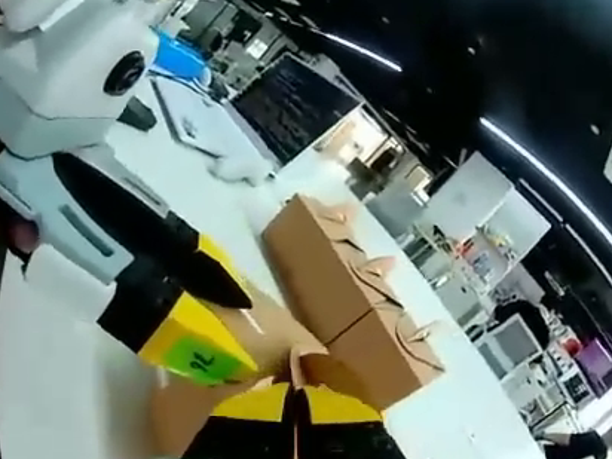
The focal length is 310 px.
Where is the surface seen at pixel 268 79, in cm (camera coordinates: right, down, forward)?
(-10.3, -42.1, 80.1)

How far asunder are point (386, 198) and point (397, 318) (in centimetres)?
300.3

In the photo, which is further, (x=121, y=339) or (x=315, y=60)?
(x=315, y=60)

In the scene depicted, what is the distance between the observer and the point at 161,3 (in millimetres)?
1419

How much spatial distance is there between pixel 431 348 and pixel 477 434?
329 millimetres

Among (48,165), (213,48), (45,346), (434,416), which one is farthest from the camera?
(213,48)

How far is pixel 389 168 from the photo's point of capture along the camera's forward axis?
17.184 ft

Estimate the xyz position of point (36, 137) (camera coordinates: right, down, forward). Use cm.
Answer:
(-9.6, -3.4, 7.8)

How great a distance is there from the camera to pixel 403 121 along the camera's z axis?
507.9cm

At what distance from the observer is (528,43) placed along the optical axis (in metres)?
1.89

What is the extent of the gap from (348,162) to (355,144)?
13.39 inches

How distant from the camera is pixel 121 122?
0.39 meters

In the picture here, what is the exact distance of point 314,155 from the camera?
1.43m

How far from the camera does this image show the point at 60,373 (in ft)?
0.41

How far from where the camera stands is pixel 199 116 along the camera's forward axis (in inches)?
24.91

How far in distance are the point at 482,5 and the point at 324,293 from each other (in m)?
3.11

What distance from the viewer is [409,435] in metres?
0.31

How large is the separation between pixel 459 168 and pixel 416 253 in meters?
2.01

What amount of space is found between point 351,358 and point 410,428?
14.8 centimetres

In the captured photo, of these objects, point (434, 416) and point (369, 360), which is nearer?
point (369, 360)

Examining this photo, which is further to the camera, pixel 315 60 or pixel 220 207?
pixel 315 60

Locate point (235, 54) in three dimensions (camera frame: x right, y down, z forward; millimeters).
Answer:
(-1216, -3104, 4808)

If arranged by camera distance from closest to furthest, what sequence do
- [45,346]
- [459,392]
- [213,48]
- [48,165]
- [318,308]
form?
[48,165], [45,346], [318,308], [459,392], [213,48]
